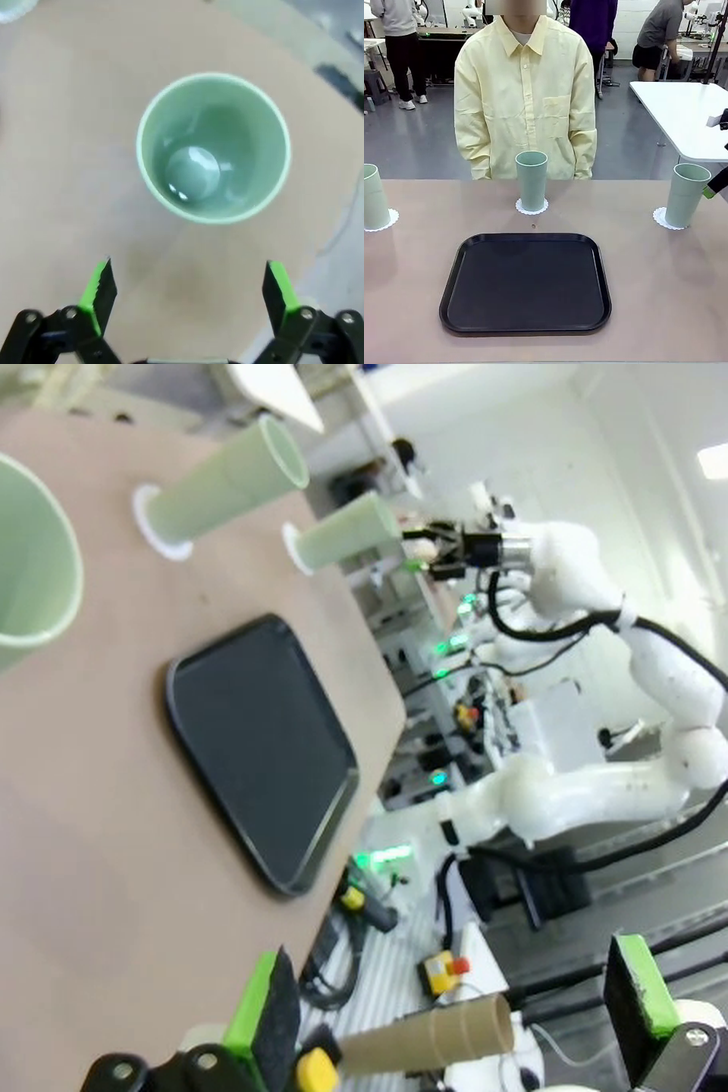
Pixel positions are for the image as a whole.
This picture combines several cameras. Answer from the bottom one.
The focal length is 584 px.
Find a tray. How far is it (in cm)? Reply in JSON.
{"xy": [261, 748], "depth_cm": 61.5}
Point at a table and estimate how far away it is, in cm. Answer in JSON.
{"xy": [42, 810], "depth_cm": 32.3}
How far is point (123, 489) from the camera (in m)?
0.510
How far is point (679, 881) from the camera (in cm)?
343.1
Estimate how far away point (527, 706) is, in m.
2.732
